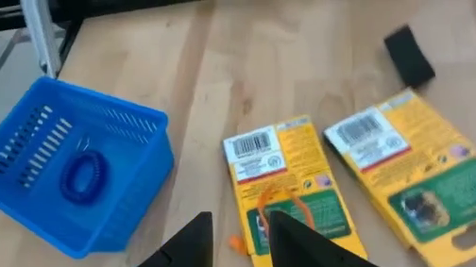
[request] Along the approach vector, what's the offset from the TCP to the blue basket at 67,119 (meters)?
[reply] 0.204m
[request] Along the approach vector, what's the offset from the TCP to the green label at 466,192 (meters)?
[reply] 0.071m
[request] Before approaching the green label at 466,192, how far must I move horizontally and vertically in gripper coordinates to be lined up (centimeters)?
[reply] right: 14.4cm, then down: 2.1cm
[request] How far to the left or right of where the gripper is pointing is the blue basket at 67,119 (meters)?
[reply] left: 0.154m
